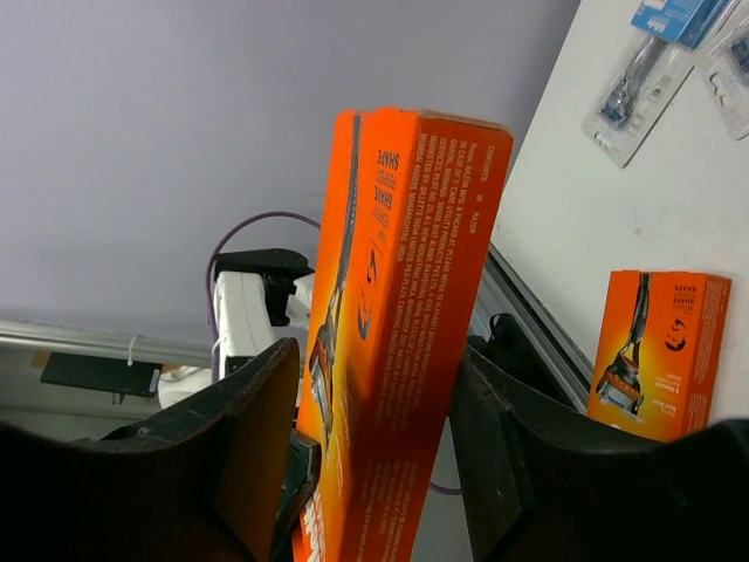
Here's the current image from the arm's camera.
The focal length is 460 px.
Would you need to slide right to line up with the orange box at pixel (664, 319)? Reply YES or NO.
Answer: YES.
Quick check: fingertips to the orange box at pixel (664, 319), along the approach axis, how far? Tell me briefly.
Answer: Roughly 13.7 cm.
